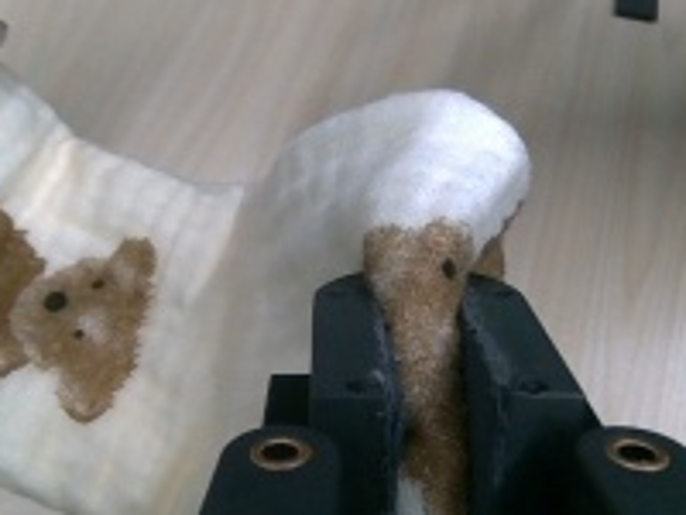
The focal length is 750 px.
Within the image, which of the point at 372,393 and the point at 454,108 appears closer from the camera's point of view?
the point at 372,393

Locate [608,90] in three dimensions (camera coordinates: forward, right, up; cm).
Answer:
(34.2, 12.1, 7.6)

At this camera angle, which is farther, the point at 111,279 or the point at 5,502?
the point at 5,502

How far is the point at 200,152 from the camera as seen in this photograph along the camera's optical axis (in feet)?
1.050

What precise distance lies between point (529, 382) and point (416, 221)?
0.032 meters

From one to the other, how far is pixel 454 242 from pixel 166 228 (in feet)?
0.279

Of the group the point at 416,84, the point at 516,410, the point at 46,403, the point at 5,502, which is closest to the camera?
the point at 516,410

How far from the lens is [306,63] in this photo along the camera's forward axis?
0.349 meters

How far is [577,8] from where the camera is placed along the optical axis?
14.61 inches

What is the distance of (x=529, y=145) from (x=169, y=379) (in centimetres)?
22.3

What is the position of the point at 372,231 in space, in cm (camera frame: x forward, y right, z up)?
(10.4, 0.4, 0.4)

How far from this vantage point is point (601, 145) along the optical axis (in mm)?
324

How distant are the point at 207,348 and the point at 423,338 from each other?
6.6 centimetres

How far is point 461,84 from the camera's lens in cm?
34.3

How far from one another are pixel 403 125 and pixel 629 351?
190mm

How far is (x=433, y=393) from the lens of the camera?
0.298 feet

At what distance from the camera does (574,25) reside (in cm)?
36.5

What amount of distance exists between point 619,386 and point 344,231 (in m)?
0.190

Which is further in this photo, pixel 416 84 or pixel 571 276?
pixel 416 84

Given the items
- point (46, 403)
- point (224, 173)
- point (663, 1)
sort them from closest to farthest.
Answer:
point (46, 403)
point (224, 173)
point (663, 1)

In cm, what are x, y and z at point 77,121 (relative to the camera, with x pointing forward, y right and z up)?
(32.8, -11.6, 5.9)

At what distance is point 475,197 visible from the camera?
0.109m

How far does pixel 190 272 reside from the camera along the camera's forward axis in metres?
0.162
